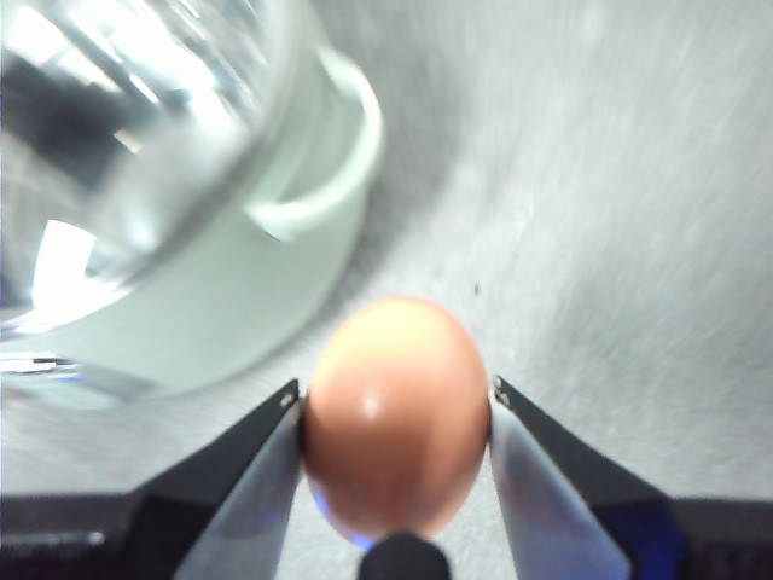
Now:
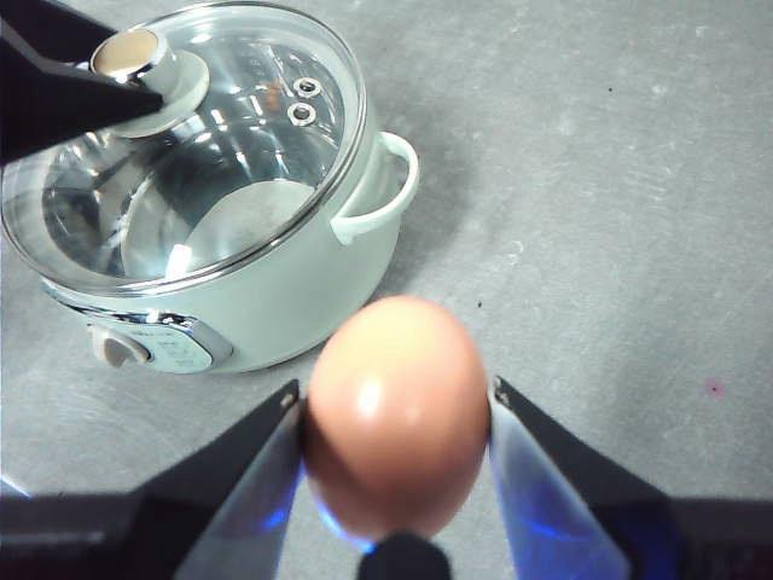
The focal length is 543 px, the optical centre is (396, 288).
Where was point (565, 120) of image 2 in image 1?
[591, 17]
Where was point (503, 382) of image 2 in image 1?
on the gripper
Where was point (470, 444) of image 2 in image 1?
moved
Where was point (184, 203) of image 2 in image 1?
[77, 160]
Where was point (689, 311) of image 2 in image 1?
[758, 294]
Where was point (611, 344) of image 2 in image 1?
[653, 344]
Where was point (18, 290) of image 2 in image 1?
out of view
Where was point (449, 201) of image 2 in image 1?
[435, 140]
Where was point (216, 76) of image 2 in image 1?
out of view
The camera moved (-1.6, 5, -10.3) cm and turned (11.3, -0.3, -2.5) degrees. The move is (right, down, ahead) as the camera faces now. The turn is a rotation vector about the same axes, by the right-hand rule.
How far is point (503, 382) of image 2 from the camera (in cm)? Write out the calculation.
Same point in image 1: it moves with the camera, so can't triangulate
Estimated depth ~ 12.8 cm
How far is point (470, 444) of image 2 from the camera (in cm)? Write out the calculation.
Same point in image 1: it moved, so can't triangulate
Estimated depth ~ 11.2 cm
